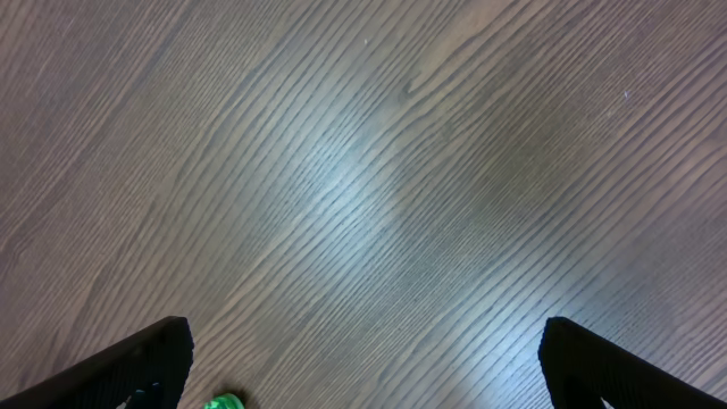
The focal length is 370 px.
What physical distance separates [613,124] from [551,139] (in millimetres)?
52

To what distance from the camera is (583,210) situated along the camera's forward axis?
322 millimetres

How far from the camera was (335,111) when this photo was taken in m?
0.338

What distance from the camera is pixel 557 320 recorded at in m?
0.089

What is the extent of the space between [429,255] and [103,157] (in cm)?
34.1

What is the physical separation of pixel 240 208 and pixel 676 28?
407 mm

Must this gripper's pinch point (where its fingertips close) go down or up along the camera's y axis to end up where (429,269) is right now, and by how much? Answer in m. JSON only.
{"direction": "down", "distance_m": 0.028}

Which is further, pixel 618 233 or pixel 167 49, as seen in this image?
pixel 167 49

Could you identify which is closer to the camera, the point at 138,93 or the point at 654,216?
the point at 654,216

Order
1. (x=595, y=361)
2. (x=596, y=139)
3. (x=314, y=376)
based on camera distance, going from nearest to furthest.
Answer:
(x=595, y=361) < (x=596, y=139) < (x=314, y=376)

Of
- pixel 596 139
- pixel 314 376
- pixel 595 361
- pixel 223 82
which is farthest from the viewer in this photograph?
pixel 314 376

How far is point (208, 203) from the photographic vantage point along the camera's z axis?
0.364 meters

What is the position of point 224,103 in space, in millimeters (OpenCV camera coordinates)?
(-130, -94, 350)

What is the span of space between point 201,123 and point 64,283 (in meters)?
0.239

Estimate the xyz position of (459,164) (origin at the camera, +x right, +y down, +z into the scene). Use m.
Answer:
(0.089, -0.035, 0.330)

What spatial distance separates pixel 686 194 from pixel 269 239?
1.220 feet

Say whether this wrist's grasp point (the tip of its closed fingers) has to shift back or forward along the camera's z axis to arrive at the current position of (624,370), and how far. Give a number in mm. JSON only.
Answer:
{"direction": "back", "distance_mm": 29}

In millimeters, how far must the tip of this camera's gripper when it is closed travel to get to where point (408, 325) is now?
276

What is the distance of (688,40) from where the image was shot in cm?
29.6

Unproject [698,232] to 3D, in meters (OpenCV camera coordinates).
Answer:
(0.289, 0.025, 0.313)

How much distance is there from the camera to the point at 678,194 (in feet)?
1.019

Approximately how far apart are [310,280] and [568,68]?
298 mm

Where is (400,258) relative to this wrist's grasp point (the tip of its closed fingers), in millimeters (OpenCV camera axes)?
(38, 17, 252)

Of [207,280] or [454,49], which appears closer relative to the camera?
[454,49]

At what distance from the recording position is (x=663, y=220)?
315mm

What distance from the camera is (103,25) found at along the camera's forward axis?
355mm

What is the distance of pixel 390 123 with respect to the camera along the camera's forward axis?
334 millimetres
